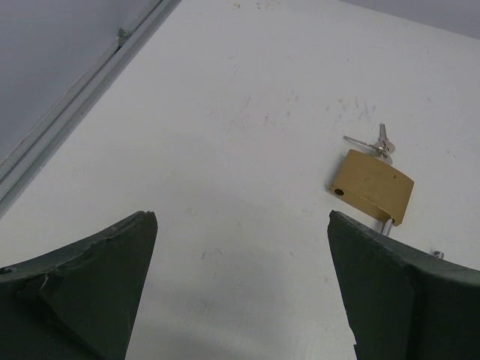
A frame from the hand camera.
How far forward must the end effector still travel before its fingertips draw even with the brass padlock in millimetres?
~85mm.
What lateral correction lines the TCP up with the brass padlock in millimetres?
115mm right.
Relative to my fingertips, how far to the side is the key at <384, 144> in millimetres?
148mm right.
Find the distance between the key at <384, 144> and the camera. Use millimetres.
~306mm.
